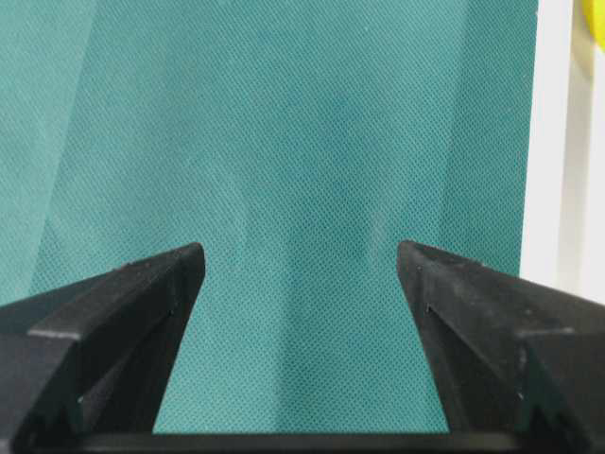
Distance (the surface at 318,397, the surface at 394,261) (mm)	54
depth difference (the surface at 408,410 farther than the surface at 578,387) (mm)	133
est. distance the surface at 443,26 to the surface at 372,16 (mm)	28
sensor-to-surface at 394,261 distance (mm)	218
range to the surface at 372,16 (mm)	232
